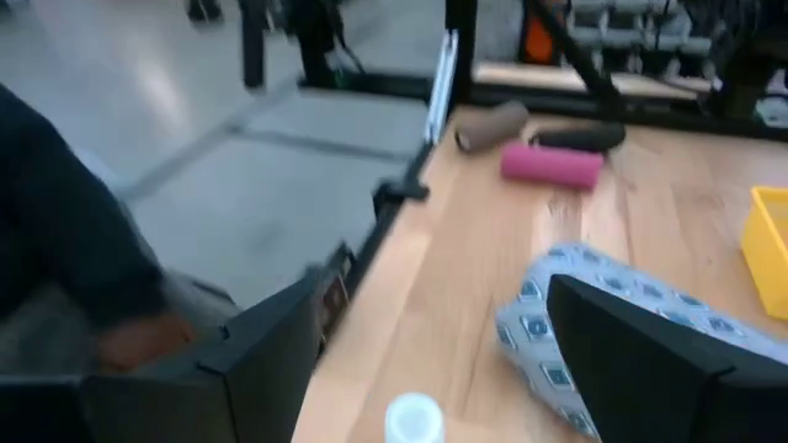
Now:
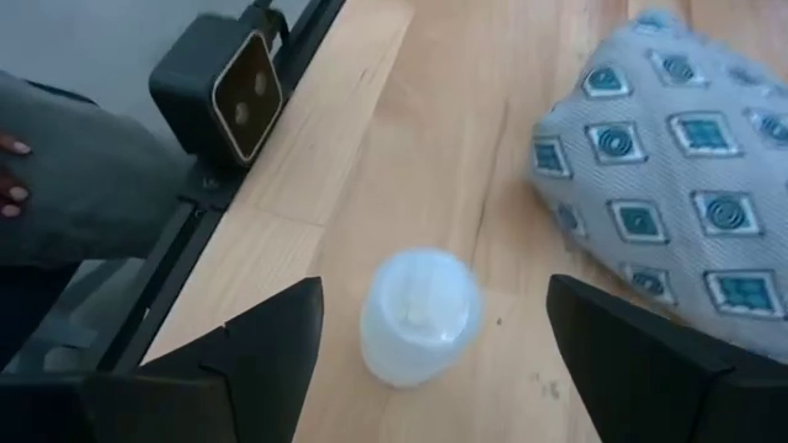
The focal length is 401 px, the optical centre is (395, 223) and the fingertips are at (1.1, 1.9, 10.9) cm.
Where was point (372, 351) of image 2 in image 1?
out of view
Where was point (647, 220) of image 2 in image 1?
[563, 377]
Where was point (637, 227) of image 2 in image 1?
[558, 381]
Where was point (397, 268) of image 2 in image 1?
[398, 405]
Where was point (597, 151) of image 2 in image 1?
[528, 333]
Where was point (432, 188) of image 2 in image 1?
[440, 355]
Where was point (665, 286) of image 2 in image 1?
[585, 422]
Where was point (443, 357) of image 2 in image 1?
out of view
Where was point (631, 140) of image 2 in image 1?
[546, 326]
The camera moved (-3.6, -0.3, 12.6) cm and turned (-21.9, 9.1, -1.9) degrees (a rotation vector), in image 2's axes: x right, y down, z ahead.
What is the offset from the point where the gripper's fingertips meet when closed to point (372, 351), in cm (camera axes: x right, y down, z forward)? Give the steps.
Match in image 1: out of view, so can't triangulate
Estimated depth ≈ 13.1 cm
Right of the camera = (x - centre x) * depth / focal length = (372 - 395) * 13.1 / 401 = -0.8 cm
Down from the camera = (y - centre y) * depth / focal length = (351 - 223) * 13.1 / 401 = 4.2 cm
From the fingertips = (right, down, depth) - fingertips = (-0.8, 4.2, 13.1) - (1.1, 1.9, 10.9) = (-1.9, 2.3, 2.2) cm
Would the fingertips close on that exact spot? no
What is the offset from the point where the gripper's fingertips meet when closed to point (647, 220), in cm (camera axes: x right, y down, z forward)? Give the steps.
Match in image 1: (563, 377)
Lens distortion: small
Corrected for the turn = (563, 377) rotated by (21.9, -9.1, 1.9) degrees = (481, 217)
Parallax in x = 481 - 647 = -166 px
Pixels from centre = 481 - 395 = 86 px
Depth = (focal length * move right - pixels from centre * move ahead) / parallax = (401 * (-3.6) - 86 * 12.6) / (-166) = (-1443.6 - 1083.6) / (-166) = -2527.2 / (-166) = 15.2 cm
Right of the camera = (x - centre x) * depth / focal length = (647 - 395) * 15.2 / 401 = 9.6 cm
Down from the camera = (y - centre y) * depth / focal length = (220 - 223) * 15.2 / 401 = -0.1 cm
From the fingertips = (right, down, depth) - fingertips = (9.6, -0.1, 15.2) - (1.1, 1.9, 10.9) = (8.5, -2.0, 4.3) cm
Would the fingertips close on that exact spot? no
